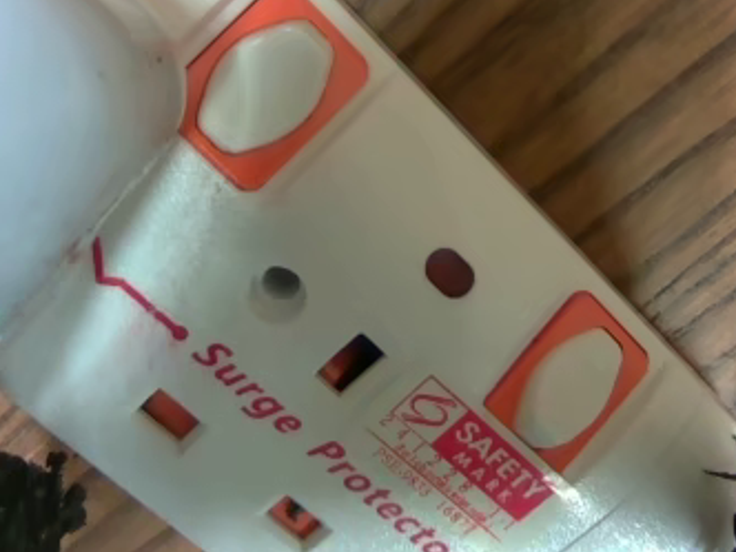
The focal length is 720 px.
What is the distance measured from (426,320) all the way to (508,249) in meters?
0.014

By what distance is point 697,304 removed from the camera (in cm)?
11.5

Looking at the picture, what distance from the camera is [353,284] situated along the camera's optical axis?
0.088 metres

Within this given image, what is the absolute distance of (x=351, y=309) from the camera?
89 mm

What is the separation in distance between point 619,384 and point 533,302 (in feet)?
0.056

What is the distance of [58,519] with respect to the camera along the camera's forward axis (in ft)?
0.324

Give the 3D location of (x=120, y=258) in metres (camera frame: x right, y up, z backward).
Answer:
(-0.029, 0.002, -0.087)

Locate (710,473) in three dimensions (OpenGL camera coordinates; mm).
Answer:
(49, -28, -101)

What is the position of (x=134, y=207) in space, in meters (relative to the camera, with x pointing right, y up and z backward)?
(-0.027, 0.008, -0.084)

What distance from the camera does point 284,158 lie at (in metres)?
0.084

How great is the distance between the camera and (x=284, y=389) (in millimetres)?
93

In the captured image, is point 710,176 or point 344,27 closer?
point 344,27

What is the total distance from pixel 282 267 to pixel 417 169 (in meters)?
0.020

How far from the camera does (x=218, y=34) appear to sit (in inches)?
3.15

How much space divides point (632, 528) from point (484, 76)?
0.068 metres

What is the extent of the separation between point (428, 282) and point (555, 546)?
0.042 m

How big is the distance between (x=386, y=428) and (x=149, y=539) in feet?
0.211

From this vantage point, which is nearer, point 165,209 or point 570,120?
point 165,209

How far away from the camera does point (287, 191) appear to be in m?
0.085

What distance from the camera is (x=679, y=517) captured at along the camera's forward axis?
10.1 cm
